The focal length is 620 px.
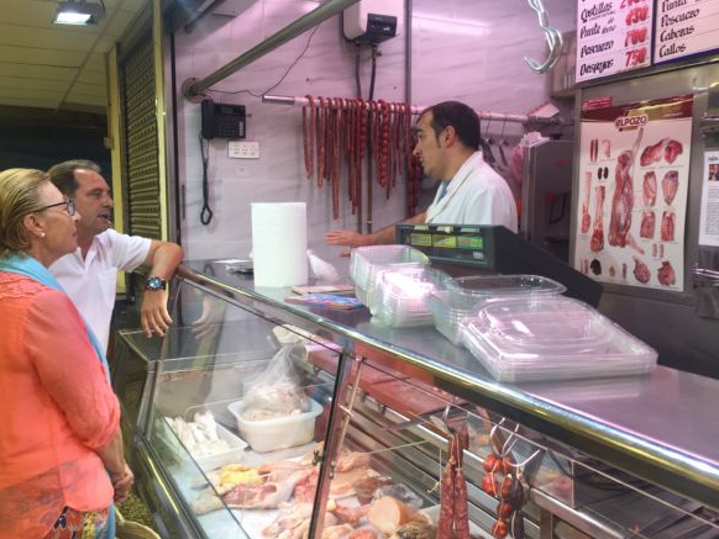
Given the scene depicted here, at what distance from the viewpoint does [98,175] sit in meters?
3.25

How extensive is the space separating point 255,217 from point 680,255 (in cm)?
220

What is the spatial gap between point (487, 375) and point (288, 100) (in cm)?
351

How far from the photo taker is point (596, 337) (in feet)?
3.65

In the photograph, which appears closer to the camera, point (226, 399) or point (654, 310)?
point (226, 399)

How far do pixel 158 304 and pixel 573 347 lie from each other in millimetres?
2426

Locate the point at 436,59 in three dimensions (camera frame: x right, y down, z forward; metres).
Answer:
(0.62, -1.69, 5.01)

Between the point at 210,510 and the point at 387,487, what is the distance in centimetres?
72

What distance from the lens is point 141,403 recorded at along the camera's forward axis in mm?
3143

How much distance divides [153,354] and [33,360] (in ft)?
4.14

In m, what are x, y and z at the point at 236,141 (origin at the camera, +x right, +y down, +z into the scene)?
(-0.86, -0.90, 4.38)

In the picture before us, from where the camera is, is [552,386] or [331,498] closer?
[552,386]

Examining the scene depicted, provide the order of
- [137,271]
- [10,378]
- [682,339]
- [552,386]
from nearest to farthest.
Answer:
[552,386], [10,378], [682,339], [137,271]

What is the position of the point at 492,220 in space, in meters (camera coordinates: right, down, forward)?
(0.64, -0.24, 3.01)

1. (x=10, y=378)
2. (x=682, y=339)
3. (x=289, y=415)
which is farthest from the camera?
(x=682, y=339)

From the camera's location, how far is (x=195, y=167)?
433 centimetres

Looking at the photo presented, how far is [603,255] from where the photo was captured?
3.59m

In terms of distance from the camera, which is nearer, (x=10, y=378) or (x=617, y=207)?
(x=10, y=378)

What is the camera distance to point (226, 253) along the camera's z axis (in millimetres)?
4464

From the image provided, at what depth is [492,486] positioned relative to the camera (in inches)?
59.5

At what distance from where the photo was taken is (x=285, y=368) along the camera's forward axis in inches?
104

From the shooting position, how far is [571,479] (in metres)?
1.35

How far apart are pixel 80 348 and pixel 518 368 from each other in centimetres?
148
